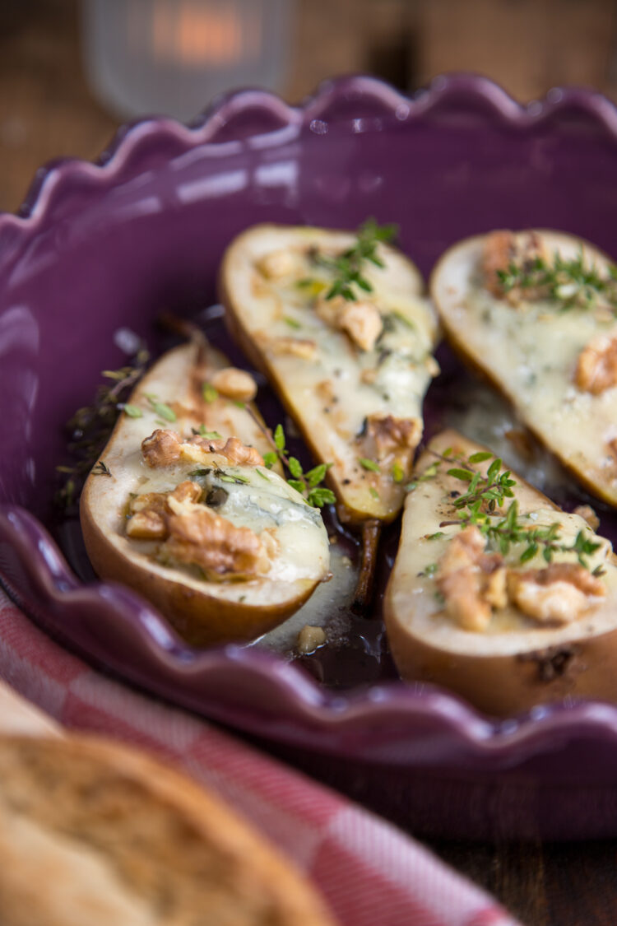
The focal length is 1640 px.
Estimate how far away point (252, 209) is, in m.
0.557
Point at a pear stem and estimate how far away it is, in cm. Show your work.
Location: (367, 565)
Edges: (361, 613), (373, 519)
Apparent size = sqrt((373 - 361)^2 + (613 - 519)^2) = 95 px
Real size: about 2.6 cm
Depth = focal length * real size / apparent size = 1640 * 2.6 / 95 = 44.9 cm
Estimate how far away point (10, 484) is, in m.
0.459
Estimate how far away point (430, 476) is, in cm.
46.5
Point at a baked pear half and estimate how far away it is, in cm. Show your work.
Location: (200, 505)
Edges: (153, 367), (247, 639)
Apparent size = sqrt((247 - 153)^2 + (639 - 367)^2) = 288 px
Real size: about 7.5 cm
Depth = focal length * real size / apparent size = 1640 * 7.5 / 288 = 42.7 cm
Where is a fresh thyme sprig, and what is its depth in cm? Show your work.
Location: (493, 504)
Edges: (432, 451), (595, 571)
Apparent size = sqrt((595 - 432)^2 + (571 - 451)^2) = 202 px
Real size: about 5.4 cm
Depth = focal length * real size / apparent size = 1640 * 5.4 / 202 = 43.8 cm
